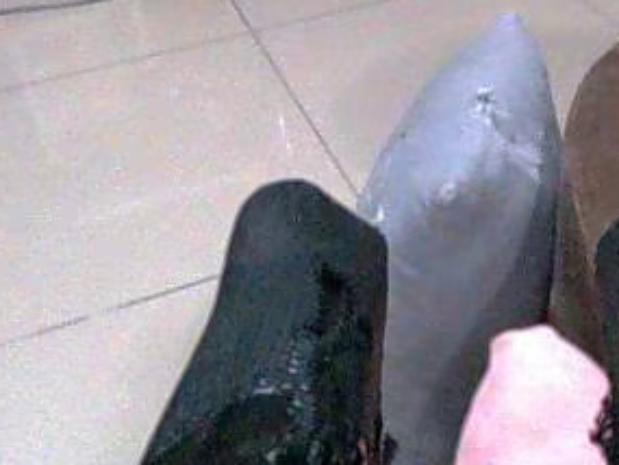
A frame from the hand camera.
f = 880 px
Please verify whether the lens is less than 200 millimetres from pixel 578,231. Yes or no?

No.

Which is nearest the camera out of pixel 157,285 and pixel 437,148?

Pixel 437,148.

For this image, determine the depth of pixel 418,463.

673 millimetres.

